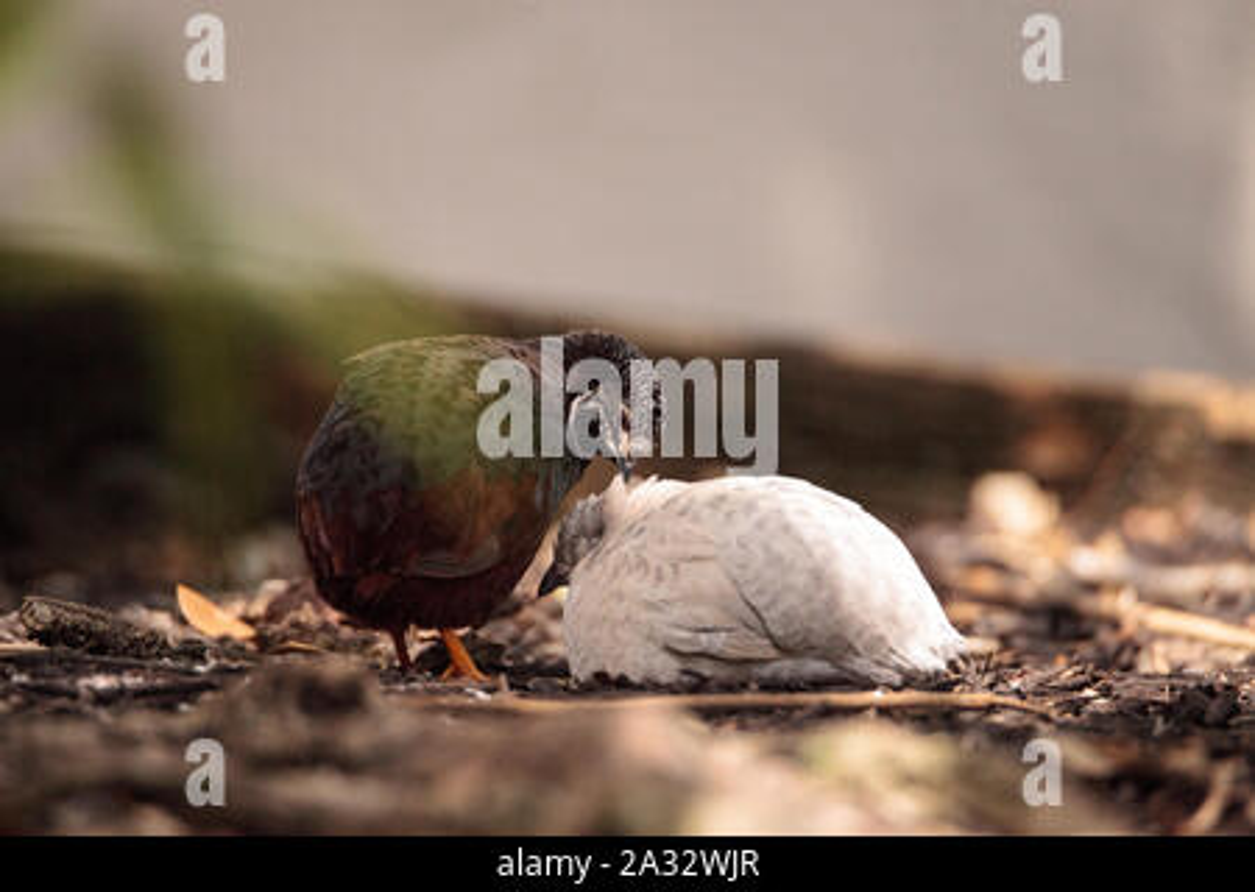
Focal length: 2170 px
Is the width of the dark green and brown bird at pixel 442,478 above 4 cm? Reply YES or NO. YES
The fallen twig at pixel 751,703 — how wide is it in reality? 0.4 cm
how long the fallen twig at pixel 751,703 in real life 15.1 cm
